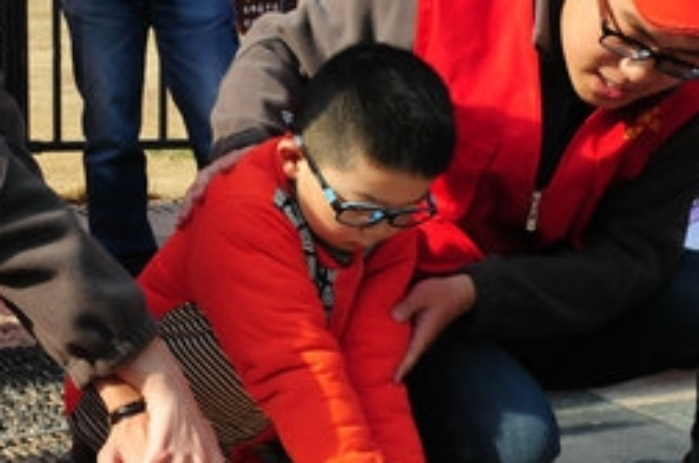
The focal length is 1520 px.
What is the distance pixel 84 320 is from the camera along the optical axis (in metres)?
1.95

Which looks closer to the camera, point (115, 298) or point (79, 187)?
point (115, 298)

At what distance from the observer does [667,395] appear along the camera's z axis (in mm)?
4158

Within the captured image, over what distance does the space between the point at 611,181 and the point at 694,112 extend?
0.19m

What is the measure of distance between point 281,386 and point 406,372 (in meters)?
0.35

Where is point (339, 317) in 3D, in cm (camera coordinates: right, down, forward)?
(-2, 14, 251)

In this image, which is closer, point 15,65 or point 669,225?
point 669,225

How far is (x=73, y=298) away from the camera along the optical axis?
195cm

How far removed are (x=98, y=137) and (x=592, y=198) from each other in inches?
57.6

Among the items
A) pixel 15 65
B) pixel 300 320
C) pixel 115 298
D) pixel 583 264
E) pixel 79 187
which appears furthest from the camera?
pixel 79 187

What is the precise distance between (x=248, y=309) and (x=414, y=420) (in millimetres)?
513

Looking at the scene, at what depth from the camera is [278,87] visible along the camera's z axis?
8.94ft

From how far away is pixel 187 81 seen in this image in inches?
149

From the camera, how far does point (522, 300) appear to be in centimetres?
269

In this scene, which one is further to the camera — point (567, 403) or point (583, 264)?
point (567, 403)

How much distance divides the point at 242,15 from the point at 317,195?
13.4 ft

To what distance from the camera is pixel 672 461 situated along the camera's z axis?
11.7 feet

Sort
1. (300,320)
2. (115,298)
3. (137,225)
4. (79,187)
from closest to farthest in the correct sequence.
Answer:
1. (115,298)
2. (300,320)
3. (137,225)
4. (79,187)

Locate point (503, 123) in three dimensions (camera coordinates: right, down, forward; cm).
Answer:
(27, -19, 267)

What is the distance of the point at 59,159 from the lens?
9.03m

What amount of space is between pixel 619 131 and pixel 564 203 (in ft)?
0.57

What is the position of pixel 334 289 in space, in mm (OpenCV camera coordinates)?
(-25, 95, 2494)

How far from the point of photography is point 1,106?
2.48 m
